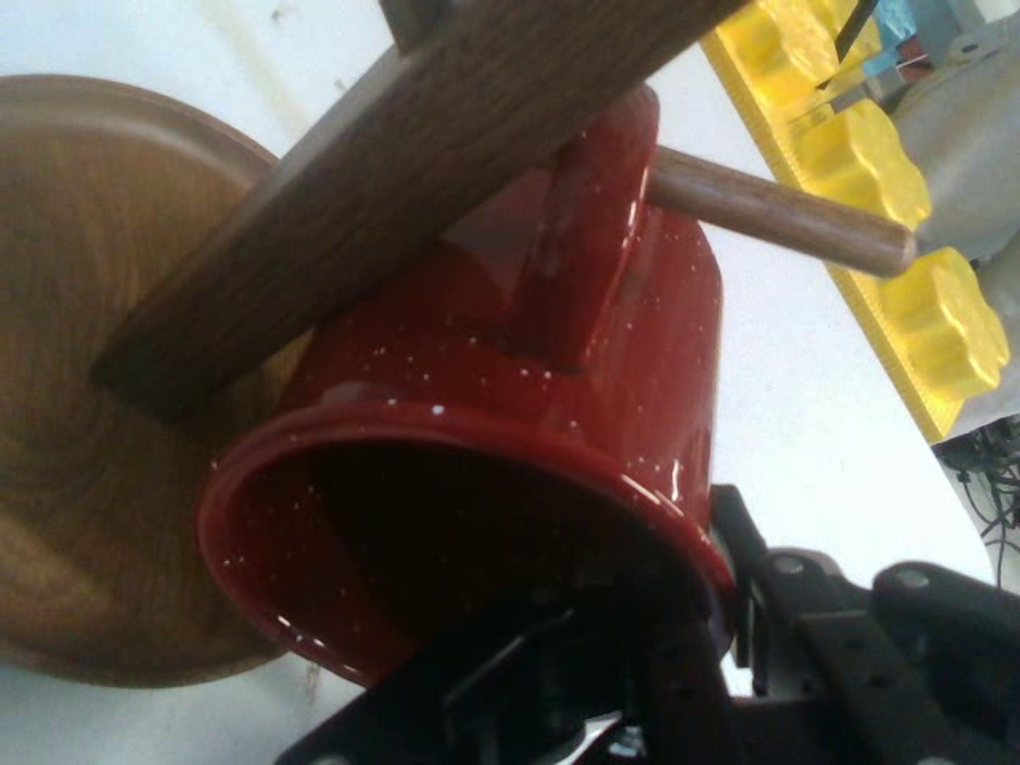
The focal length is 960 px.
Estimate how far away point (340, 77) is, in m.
0.329
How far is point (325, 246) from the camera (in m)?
0.168
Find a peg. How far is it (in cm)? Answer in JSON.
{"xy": [783, 217], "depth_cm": 15.9}
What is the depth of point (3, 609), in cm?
19.1
